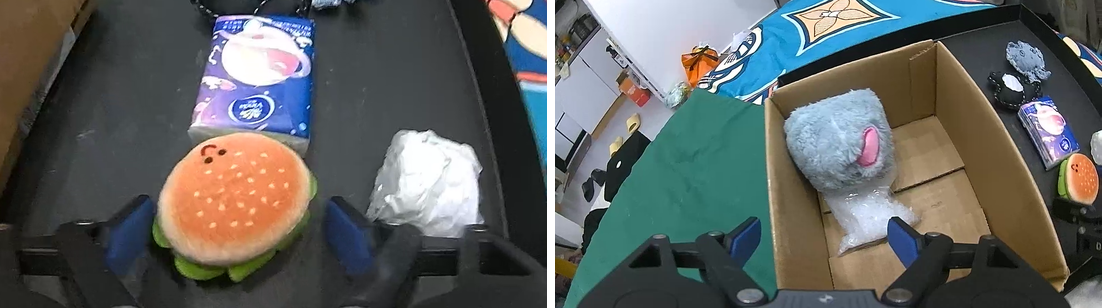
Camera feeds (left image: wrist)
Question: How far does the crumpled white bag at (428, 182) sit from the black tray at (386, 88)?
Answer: Just about 0.073 m.

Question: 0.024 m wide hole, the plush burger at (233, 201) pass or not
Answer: no

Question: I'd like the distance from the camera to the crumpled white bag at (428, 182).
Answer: I'd say 0.132 m.

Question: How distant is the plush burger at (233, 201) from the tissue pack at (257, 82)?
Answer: roughly 0.069 m

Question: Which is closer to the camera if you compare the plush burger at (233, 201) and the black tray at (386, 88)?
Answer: The plush burger, I think.

